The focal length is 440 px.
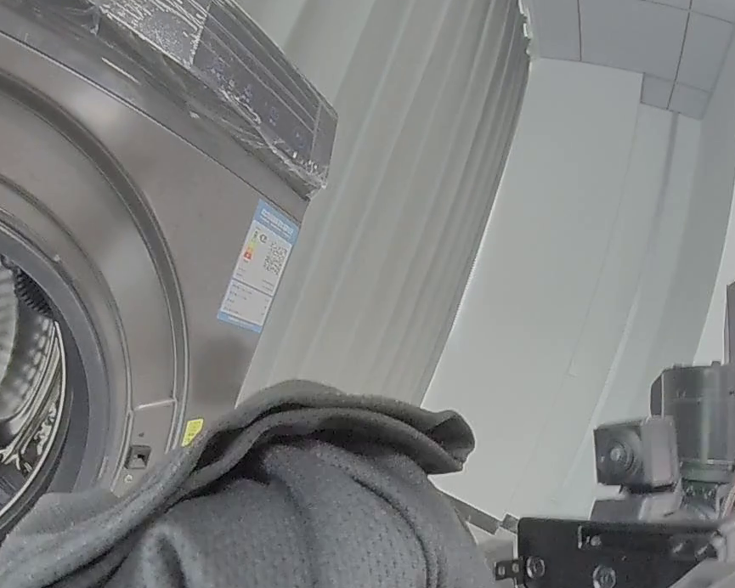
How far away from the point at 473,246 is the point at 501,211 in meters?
0.327

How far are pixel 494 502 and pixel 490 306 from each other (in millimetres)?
1128

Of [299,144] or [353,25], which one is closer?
[299,144]

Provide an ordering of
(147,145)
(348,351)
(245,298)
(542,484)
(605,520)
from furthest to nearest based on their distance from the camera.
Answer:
1. (542,484)
2. (348,351)
3. (245,298)
4. (147,145)
5. (605,520)

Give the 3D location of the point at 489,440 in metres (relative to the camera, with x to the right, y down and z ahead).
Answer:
(0.719, 0.805, 2.450)

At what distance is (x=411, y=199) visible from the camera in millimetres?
1660

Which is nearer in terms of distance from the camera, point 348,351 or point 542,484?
point 348,351

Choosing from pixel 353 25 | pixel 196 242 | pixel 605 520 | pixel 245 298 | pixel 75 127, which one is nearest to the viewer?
pixel 605 520

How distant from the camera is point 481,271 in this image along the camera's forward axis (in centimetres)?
263.2

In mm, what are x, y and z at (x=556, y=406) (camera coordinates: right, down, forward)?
(1084, 586, 2419)

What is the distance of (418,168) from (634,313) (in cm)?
163.1

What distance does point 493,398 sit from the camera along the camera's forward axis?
2485 millimetres

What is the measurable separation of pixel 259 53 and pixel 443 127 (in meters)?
1.532

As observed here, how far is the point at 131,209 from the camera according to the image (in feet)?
0.893

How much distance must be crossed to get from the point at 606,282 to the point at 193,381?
2623 mm

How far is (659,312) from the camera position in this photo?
94.88 inches

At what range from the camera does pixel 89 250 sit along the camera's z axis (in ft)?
0.836

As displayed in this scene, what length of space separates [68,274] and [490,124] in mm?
2359

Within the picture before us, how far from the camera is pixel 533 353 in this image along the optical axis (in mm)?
2487

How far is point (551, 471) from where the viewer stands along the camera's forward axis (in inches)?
93.09

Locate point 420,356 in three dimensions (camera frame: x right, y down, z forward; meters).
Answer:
(0.272, 0.311, 2.274)

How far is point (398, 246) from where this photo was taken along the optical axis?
1.662 metres
